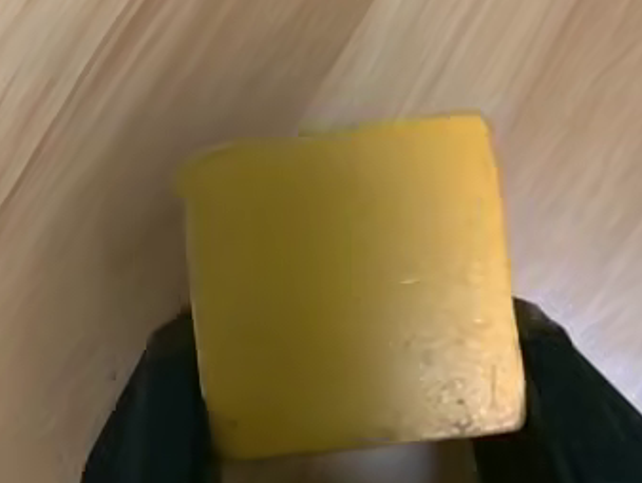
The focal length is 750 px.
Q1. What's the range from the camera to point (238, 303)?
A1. 3.6 in.

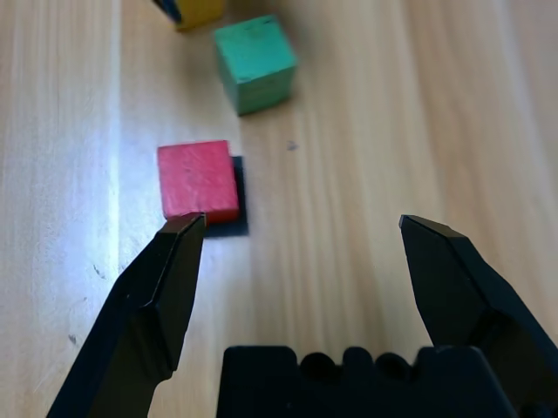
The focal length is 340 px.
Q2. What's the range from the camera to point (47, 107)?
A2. 9.1 in.

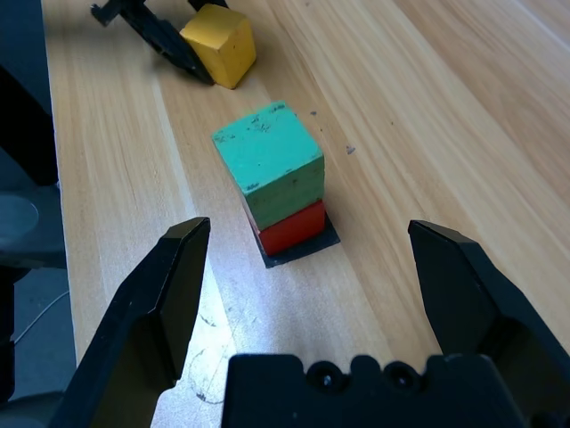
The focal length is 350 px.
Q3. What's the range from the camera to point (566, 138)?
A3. 8.9 in.

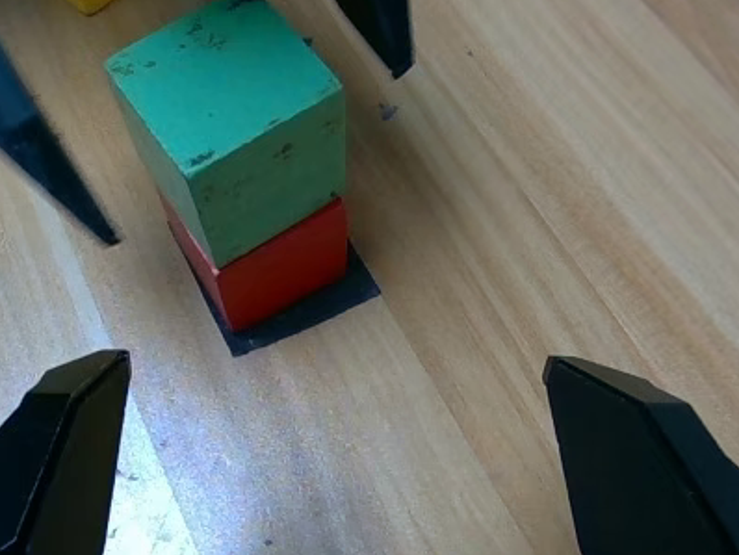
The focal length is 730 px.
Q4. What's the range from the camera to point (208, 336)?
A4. 8.5 in.

